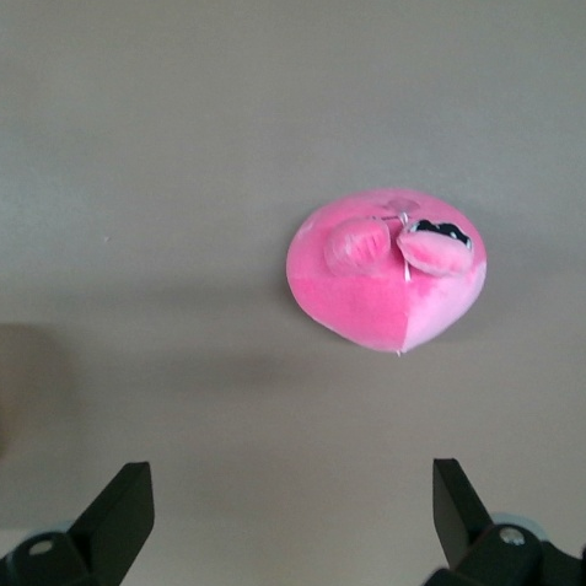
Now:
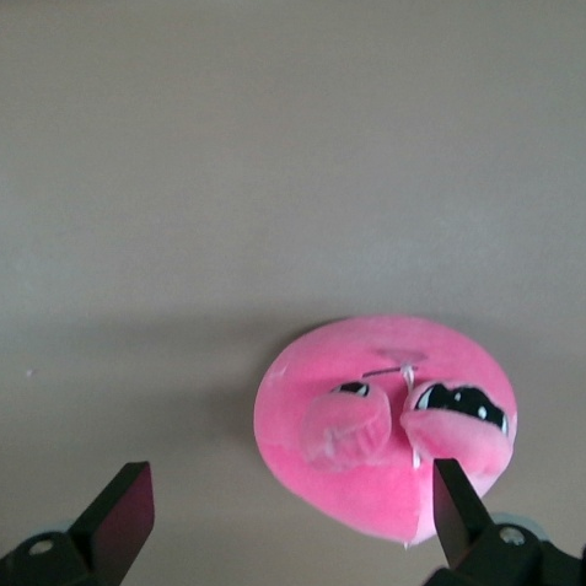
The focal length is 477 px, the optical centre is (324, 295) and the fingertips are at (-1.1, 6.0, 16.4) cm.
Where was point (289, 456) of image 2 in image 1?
[314, 283]
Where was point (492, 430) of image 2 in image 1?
[458, 243]
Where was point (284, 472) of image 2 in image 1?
[310, 299]
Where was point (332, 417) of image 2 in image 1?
[350, 228]
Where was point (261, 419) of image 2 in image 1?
[293, 261]
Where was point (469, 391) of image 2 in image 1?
[446, 225]
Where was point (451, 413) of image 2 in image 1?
[431, 232]
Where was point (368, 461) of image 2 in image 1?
[373, 273]
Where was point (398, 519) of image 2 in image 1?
[393, 322]
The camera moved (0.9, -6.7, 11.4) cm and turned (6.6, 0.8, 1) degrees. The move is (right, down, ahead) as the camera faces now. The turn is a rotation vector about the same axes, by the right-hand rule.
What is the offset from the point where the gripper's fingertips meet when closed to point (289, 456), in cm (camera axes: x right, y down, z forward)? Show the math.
In image 1: (314, 283)
Lens distortion: small
Without the rotation = (314, 283) rotated by (-6.6, -0.8, -1) degrees = (308, 338)
Parallax in y = 338 - 456 = -118 px
Pixels from centre = 338 - 295 = 43 px
Depth = (focal length · move down - pixels from centre · move ahead) / parallax = (477 · (-6.7) - 43 · 11.4) / (-118) = (-3195.9 - 490.2) / (-118) = -3686.1 / (-118) = 31.2 cm
Right of the camera = (x - centre x) · depth / focal length = (289 - 324) · 31.2 / 477 = -2.3 cm
Down from the camera = (y - centre y) · depth / focal length = (456 - 295) · 31.2 / 477 = 10.5 cm
From the fingertips = (right, down, depth) - fingertips = (-2.3, 10.5, 31.2) - (-1.1, 6.0, 16.4) = (-1.2, 4.5, 14.8) cm
Between the fingers? no
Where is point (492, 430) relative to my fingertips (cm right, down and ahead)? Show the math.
In image 1: (458, 243)
Lens distortion: small
Without the rotation = (458, 243) rotated by (-6.6, -0.8, -1) degrees = (450, 296)
Parallax in y = 296 - 430 = -134 px
Pixels from centre = 296 - 295 = 1 px
Depth = (focal length · move down - pixels from centre · move ahead) / parallax = (477 · (-6.7) - 1 · 11.4) / (-134) = (-3195.9 - 11.4) / (-134) = -3207.3 / (-134) = 23.9 cm
Right of the camera = (x - centre x) · depth / focal length = (492 - 324) · 23.9 / 477 = 8.4 cm
Down from the camera = (y - centre y) · depth / focal length = (430 - 295) · 23.9 / 477 = 6.8 cm
From the fingertips = (right, down, depth) - fingertips = (8.4, 6.8, 23.9) - (-1.1, 6.0, 16.4) = (9.5, 0.8, 7.5) cm
Between the fingers? no
